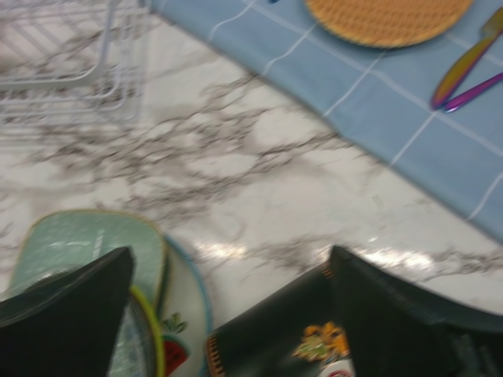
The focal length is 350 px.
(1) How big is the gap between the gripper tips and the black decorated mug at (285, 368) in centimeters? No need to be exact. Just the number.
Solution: 11
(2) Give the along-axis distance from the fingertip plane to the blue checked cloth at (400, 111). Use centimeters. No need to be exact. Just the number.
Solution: 22
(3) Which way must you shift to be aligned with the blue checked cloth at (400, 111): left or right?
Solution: right
